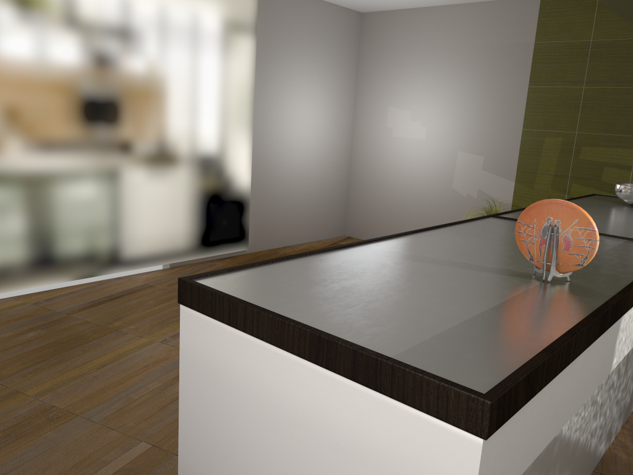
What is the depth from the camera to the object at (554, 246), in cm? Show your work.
Edge pixels: (559, 225), (542, 274)
True size parallel to the image plane ≈ 12.1 cm
Apparent size = √((559 − 542)² + (274 − 225)²) = 52 px
Focal length ≈ 550 px
Distance from the camera = focal length × true size ÷ apparent size = 550 × 12.1 ÷ 52 = 128.0 cm
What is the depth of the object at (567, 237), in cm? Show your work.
Edge pixels: (515, 238), (599, 238)
True size parallel to the image plane ≈ 19.4 cm
Apparent size = 599 − 515 = 84 px
Distance from the camera = focal length × true size ÷ apparent size = 550 × 19.4 ÷ 84 = 127.0 cm
